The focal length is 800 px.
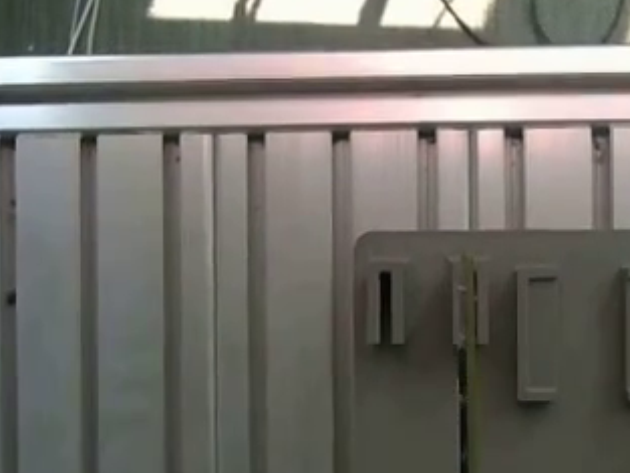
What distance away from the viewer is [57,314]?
390mm

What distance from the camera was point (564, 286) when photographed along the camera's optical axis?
343 mm

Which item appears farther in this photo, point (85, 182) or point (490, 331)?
point (85, 182)

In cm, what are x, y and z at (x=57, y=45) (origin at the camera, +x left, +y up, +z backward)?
(39.2, 29.2, -130.9)

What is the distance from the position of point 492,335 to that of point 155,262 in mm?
159

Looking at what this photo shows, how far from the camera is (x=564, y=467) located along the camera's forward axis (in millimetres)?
340

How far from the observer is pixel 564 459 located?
1.116ft

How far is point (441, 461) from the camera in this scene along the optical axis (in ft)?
1.146

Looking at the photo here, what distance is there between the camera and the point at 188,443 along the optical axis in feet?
1.232

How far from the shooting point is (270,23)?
4.118 ft

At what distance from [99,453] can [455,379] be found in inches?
6.71

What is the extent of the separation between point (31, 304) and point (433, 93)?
0.699 feet

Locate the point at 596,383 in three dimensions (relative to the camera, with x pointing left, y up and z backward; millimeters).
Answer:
(-125, -65, -340)

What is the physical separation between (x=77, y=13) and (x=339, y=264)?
1.067 m

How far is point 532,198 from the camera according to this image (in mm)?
357

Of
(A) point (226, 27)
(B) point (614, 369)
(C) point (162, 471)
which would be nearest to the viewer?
(B) point (614, 369)

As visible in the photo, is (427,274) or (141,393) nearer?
(427,274)

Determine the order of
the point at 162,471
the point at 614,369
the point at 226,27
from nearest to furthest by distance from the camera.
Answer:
1. the point at 614,369
2. the point at 162,471
3. the point at 226,27

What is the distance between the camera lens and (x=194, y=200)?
0.384 m

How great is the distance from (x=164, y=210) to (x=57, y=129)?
0.210 ft

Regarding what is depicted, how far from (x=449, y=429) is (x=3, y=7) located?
1.204 m

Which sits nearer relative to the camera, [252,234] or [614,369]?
[614,369]

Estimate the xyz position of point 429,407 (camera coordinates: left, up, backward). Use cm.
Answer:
(-5.2, -7.7, -35.2)
